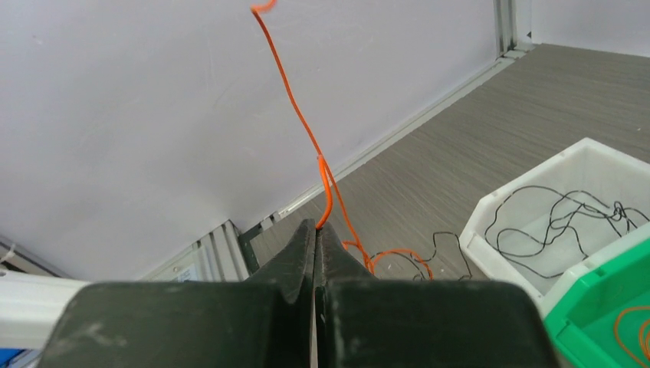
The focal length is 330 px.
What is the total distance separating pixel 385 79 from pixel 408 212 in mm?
309

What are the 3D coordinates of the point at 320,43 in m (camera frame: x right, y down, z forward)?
(0.000, -0.257, 0.587)

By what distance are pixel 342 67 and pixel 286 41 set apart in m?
0.119

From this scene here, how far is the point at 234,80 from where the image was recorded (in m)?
0.560

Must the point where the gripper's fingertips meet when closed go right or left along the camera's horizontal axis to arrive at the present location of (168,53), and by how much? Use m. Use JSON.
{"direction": "left", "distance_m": 0.230}

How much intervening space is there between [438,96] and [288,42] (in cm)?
37.2

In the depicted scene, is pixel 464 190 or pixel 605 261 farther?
pixel 464 190

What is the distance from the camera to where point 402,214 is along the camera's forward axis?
1.662ft

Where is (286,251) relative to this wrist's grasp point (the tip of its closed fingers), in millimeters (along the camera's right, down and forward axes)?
(-8, 2, -45)

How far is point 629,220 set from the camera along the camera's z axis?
356 mm

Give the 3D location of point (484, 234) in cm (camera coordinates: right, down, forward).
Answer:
(19.2, 5.4, 38.9)

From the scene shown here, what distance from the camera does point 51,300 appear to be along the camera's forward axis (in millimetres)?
286

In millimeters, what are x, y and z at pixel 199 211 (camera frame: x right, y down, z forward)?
(-238, 45, 649)

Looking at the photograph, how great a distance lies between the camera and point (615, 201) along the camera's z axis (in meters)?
0.366

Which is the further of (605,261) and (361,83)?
(361,83)

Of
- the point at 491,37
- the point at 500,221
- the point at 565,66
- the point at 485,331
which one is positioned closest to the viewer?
the point at 485,331

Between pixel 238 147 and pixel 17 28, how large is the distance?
0.332m

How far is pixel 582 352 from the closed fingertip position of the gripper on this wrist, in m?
0.279

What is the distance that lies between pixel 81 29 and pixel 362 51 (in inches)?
17.54

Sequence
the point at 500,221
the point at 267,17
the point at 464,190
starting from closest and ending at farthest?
the point at 500,221, the point at 464,190, the point at 267,17

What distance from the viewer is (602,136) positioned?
1.489ft

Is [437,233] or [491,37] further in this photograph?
[491,37]

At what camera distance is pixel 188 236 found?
66.4cm

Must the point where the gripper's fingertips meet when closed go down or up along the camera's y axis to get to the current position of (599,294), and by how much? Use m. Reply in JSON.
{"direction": "down", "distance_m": 0.074}

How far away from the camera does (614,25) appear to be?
55.1 cm

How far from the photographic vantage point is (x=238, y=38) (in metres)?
0.531

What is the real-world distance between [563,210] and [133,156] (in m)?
0.635
